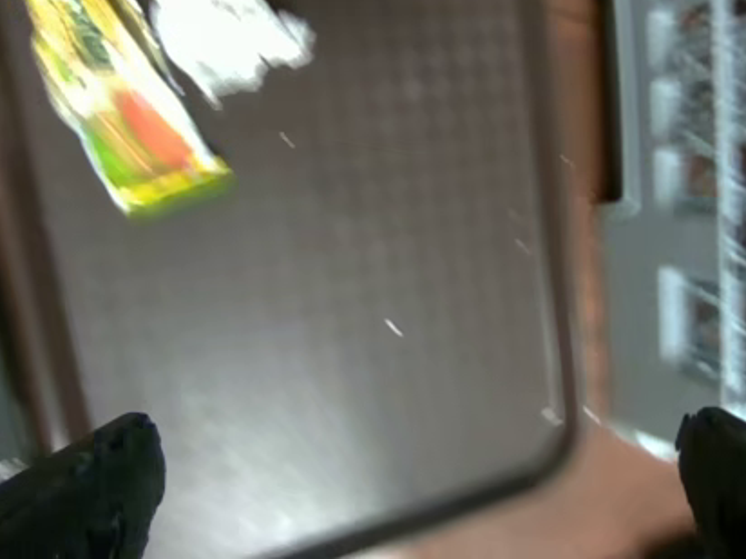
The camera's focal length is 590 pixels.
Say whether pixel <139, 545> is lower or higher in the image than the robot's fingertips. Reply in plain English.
Pixel <139, 545> is lower in the image.
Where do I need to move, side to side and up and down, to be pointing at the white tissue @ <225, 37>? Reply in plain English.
Before approaching the white tissue @ <225, 37>, the arm must first move 9.4 centimetres to the left and 3.3 centimetres up.
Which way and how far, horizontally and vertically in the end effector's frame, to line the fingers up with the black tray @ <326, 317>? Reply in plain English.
To line the gripper up with the black tray @ <326, 317> in its own frame, it should move 5.1 centimetres to the left and 11.9 centimetres down.
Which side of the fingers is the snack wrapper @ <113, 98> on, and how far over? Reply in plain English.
The side offset from the fingertips to the snack wrapper @ <113, 98> works out to 14.6 centimetres to the left.
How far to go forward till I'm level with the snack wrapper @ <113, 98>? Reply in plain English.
Along the tool axis, the snack wrapper @ <113, 98> sits beyond the tool tip by 21.1 centimetres.
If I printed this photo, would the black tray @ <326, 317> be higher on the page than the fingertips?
Yes.
